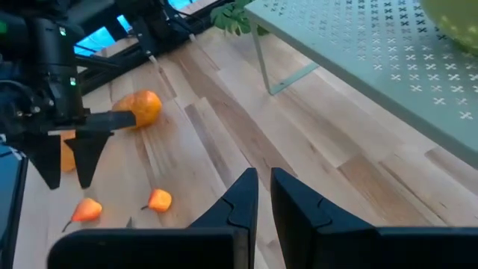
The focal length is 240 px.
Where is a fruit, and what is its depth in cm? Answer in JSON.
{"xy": [142, 101], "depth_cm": 40.4}
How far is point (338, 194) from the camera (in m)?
0.285
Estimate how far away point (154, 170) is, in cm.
37.6
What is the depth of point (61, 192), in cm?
39.9
